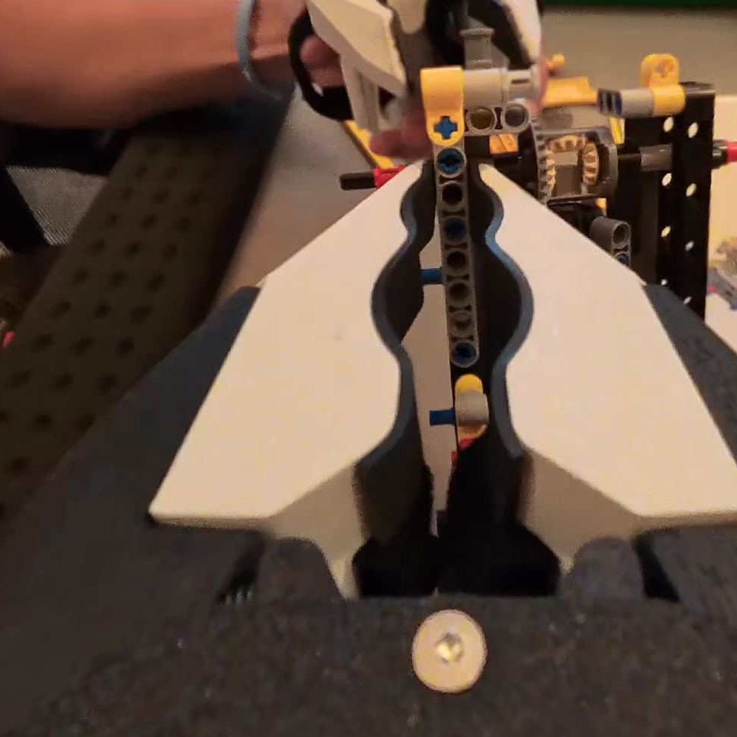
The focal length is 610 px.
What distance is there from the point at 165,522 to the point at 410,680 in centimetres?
3.1

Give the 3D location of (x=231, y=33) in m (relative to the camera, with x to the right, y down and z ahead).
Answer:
(-0.083, -0.205, 0.348)

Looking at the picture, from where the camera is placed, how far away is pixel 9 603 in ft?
0.23

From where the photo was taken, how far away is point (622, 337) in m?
0.08

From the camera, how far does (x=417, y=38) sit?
0.24m

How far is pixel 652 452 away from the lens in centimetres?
7.0

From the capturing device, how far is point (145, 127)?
0.42m

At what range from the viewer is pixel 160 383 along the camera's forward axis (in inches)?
3.38

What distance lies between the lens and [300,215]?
396 millimetres

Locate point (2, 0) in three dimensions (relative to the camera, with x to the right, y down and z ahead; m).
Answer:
(-0.226, -0.232, 0.373)

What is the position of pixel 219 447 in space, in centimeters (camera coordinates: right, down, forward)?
(-1.6, 0.8, 7.8)

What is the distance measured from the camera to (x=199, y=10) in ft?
1.17

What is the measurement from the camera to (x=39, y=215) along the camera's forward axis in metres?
1.35
